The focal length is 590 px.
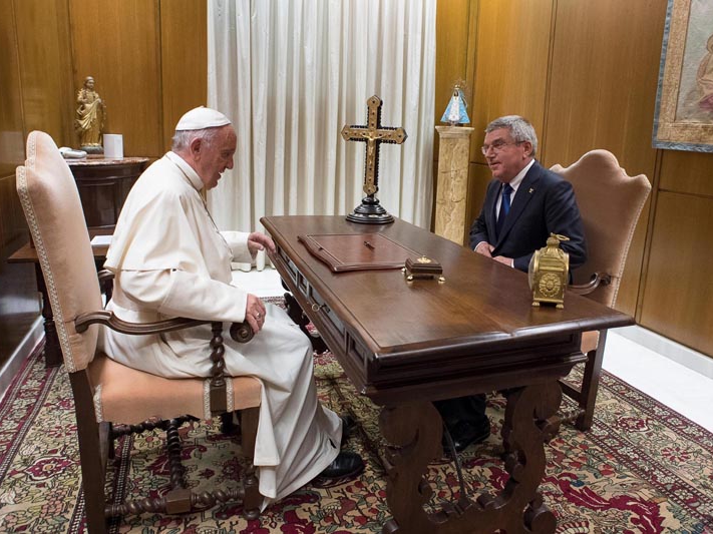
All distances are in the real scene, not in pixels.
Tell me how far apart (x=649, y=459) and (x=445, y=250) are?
121 cm

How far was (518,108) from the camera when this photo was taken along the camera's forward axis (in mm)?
5258

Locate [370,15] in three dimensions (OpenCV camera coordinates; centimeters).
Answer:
(13, -235, 551)

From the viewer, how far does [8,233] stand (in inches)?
131

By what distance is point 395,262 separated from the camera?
2194 mm

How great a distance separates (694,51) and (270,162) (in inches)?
139

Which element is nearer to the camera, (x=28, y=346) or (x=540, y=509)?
(x=540, y=509)

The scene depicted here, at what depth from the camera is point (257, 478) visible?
6.63 ft

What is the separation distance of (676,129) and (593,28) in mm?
1206

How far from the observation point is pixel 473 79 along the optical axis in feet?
19.6

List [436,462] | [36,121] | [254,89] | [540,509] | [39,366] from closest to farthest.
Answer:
[540,509], [436,462], [39,366], [36,121], [254,89]

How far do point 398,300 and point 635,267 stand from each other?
2.73 metres

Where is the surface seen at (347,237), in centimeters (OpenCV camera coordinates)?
(-4, -13, 263)

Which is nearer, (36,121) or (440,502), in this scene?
(440,502)

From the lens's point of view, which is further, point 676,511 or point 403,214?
point 403,214

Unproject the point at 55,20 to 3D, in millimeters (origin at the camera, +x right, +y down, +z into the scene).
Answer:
(-2290, -1879, 4558)

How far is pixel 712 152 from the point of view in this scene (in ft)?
10.9

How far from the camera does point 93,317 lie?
1749 mm

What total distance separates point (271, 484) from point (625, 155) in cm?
325

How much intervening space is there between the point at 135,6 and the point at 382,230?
11.7 feet

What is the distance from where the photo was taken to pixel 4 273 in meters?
3.19

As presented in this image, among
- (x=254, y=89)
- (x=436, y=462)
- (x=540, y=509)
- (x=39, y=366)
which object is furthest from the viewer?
(x=254, y=89)

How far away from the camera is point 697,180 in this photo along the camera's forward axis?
344 centimetres
